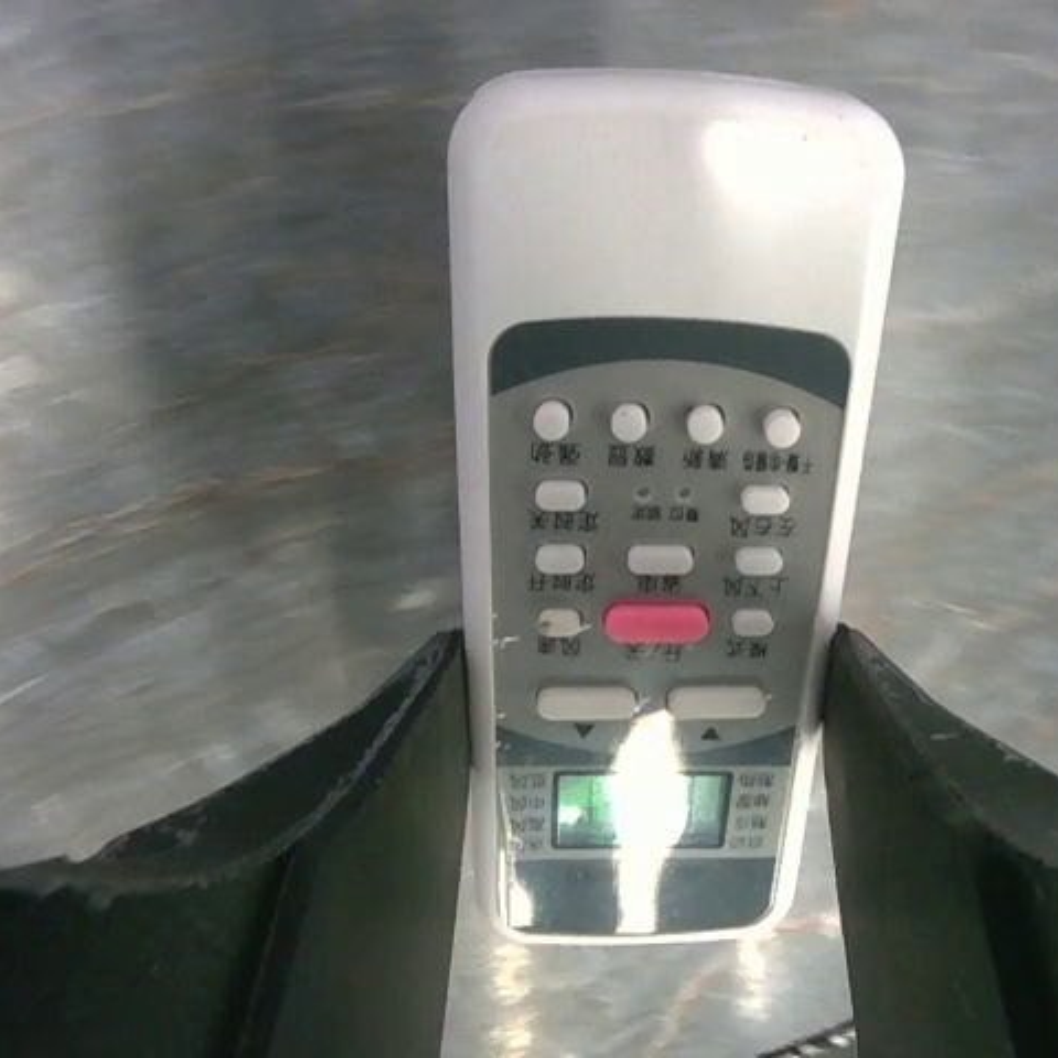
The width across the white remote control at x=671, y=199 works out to 5.2 cm.
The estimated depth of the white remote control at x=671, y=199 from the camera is 10.9 cm.
